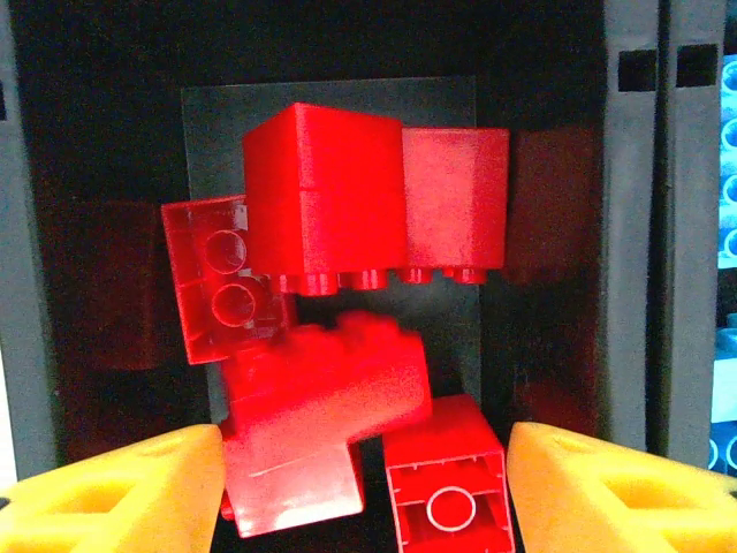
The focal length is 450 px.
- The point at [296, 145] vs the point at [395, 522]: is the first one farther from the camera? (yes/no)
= No
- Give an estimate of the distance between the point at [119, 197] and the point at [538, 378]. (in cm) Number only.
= 11.3
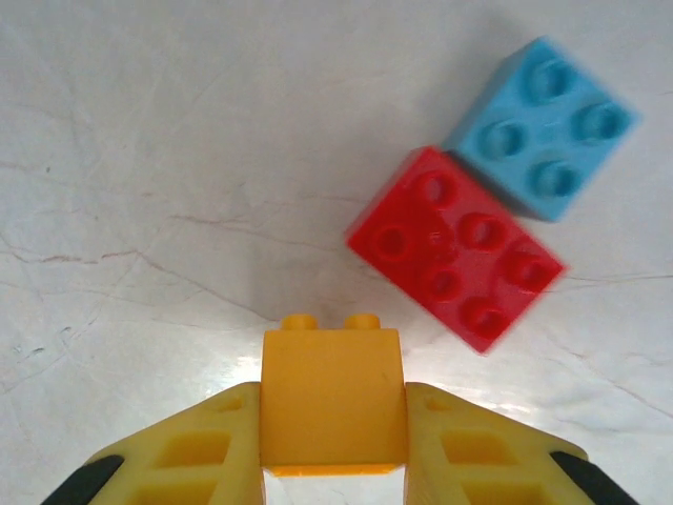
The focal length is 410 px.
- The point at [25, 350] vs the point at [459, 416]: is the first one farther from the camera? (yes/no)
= Yes
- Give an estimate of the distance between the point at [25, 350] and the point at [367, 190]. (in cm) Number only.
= 11.7
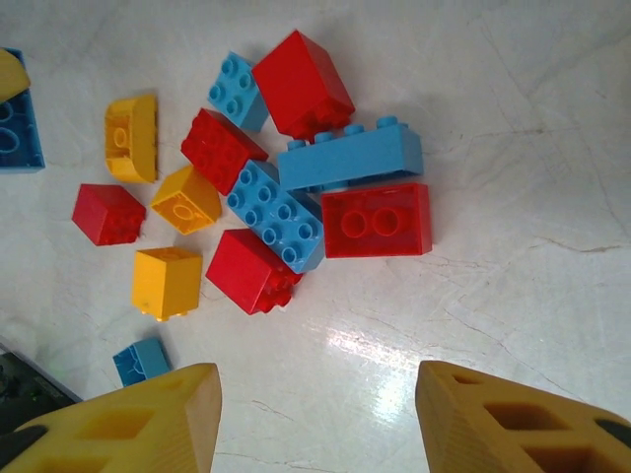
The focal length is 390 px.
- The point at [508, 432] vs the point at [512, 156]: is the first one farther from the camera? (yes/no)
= No
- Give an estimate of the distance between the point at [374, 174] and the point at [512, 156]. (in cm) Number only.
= 6.1
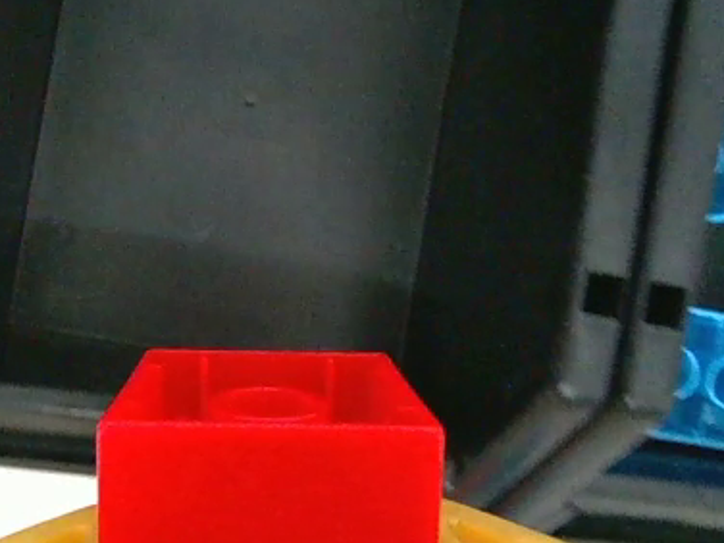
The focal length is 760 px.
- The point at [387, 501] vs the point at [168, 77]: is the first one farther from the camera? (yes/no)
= No
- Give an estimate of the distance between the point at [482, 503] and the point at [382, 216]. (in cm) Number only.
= 7.4
